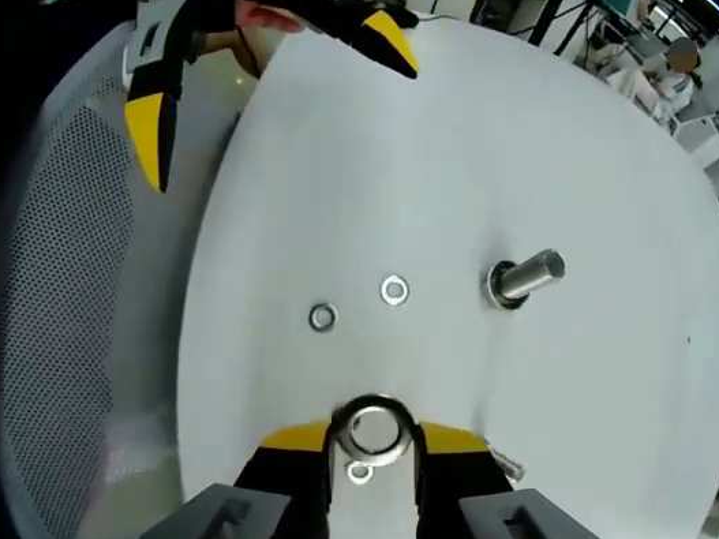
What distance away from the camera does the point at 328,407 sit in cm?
17.1

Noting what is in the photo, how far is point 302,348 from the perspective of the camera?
0.182 m

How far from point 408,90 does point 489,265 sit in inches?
7.53

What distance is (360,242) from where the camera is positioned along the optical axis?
0.203 meters

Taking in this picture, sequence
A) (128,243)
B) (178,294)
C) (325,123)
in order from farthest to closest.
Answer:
(325,123), (178,294), (128,243)

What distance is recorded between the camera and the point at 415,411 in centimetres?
17.1

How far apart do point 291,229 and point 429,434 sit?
163mm

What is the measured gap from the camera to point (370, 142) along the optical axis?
22.8cm

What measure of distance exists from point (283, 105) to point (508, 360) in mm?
294

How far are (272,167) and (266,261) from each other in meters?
0.082

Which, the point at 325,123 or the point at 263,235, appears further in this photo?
the point at 325,123

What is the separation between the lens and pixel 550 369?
180 mm

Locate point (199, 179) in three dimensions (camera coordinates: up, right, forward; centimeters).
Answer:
(8.2, -13.8, 21.7)

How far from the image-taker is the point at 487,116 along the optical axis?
9.69 inches

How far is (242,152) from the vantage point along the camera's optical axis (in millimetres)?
225

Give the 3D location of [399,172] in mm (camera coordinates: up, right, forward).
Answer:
(77, 31, 220)

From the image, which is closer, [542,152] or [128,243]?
[128,243]

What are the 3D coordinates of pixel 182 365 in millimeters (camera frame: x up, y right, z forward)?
(-67, -131, 176)

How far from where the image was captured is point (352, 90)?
24.8cm

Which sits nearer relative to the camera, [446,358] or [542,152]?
[446,358]

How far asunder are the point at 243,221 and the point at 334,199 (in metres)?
0.071

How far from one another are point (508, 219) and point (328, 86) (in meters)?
0.212

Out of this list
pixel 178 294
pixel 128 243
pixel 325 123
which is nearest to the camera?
pixel 128 243
